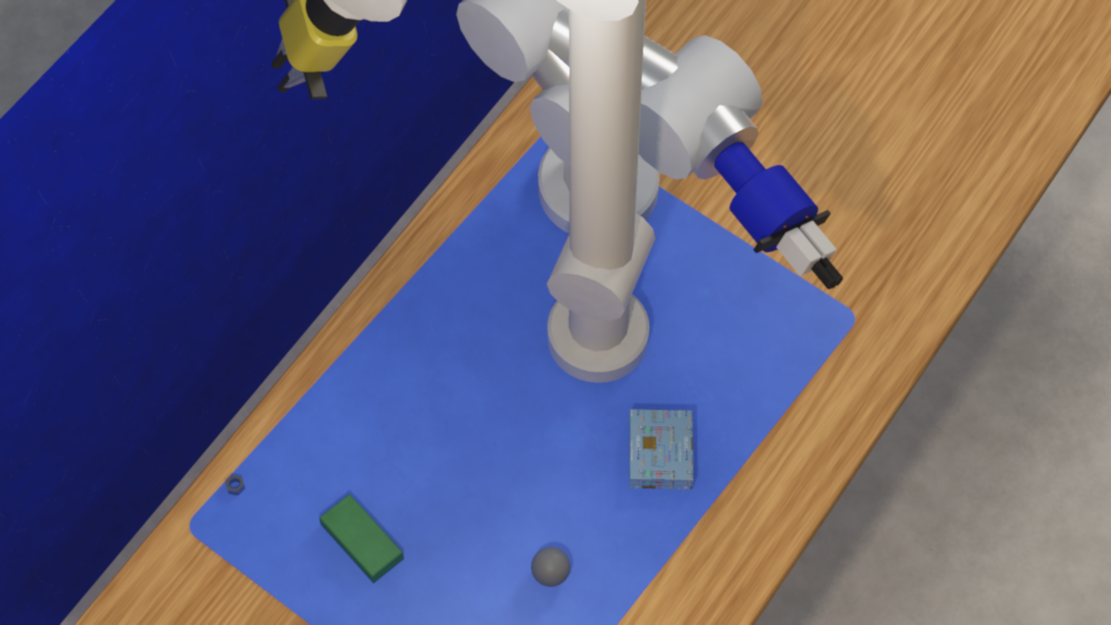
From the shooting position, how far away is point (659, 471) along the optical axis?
2.302 m

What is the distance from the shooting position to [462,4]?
90.09 inches

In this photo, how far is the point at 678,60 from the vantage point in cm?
228.9

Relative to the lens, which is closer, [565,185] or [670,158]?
[670,158]

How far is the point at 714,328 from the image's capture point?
2.418 meters

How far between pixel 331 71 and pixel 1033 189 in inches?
36.35

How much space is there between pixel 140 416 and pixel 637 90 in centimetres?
113.1

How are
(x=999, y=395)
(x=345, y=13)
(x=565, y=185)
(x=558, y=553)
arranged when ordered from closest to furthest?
(x=345, y=13) < (x=558, y=553) < (x=565, y=185) < (x=999, y=395)

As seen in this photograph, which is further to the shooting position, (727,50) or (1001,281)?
(1001,281)

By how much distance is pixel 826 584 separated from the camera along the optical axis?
9.744 feet

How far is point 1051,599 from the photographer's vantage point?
2960 mm

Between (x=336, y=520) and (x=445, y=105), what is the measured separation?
1.049 metres

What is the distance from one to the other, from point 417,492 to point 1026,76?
928 mm

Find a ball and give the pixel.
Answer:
[551,566]

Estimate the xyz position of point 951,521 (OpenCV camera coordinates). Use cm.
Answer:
(57.2, 30.2, 301.6)

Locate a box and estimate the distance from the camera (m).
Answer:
[661, 449], 2.314 m

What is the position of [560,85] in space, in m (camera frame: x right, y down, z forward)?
(0.006, -0.251, 2.303)

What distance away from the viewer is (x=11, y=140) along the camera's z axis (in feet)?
7.144

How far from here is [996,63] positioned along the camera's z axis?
8.524 feet
